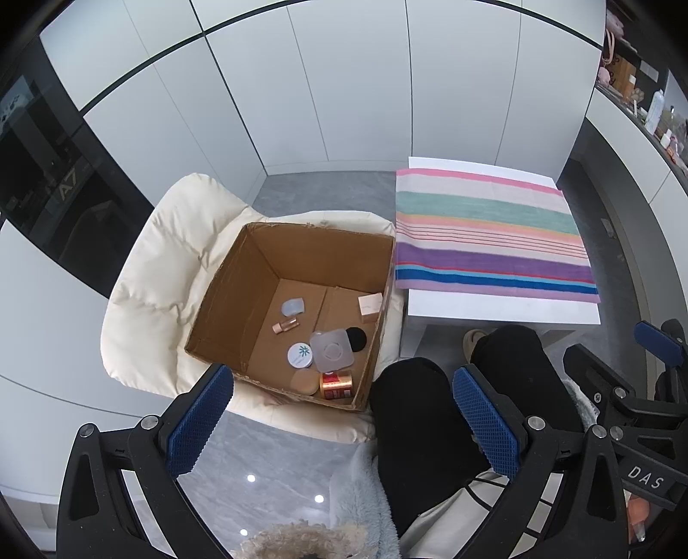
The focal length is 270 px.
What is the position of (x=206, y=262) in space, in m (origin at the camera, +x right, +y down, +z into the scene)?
(-0.333, -0.070, 0.584)

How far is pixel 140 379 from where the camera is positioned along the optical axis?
36.5 centimetres

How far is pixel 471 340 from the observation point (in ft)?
2.95

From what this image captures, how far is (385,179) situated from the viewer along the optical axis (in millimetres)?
1365

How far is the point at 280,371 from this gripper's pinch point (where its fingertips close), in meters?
0.47

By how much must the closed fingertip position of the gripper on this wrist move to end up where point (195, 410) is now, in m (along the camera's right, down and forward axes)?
(-0.051, 0.007, -0.056)

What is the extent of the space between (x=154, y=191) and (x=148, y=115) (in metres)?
0.31

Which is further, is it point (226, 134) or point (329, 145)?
point (329, 145)

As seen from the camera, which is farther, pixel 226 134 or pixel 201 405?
pixel 226 134

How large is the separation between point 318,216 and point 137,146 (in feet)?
2.44

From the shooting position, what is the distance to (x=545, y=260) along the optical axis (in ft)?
1.76

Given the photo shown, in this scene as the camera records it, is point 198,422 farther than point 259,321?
No

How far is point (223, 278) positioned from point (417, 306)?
0.40 m

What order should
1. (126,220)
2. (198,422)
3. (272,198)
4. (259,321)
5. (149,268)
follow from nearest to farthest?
(198,422), (149,268), (259,321), (126,220), (272,198)

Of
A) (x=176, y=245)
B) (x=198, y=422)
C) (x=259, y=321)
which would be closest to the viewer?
(x=198, y=422)

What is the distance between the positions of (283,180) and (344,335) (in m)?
1.29

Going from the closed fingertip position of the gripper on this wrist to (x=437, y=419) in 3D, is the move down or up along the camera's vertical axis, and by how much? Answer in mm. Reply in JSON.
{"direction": "down", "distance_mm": 166}

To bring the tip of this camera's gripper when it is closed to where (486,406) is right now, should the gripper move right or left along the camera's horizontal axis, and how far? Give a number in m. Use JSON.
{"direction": "right", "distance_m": 0.053}

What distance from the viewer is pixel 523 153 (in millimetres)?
1014

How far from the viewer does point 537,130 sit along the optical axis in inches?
33.64

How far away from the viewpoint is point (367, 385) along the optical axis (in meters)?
0.41

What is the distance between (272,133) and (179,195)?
3.297 feet

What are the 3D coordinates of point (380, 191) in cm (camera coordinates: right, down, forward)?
(20.5, -52.8, 132.8)

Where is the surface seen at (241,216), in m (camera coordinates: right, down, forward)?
(-0.252, -0.185, 0.608)

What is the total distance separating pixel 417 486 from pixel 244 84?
1.59 metres

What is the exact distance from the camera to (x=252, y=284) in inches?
21.90

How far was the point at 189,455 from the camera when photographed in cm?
6.5
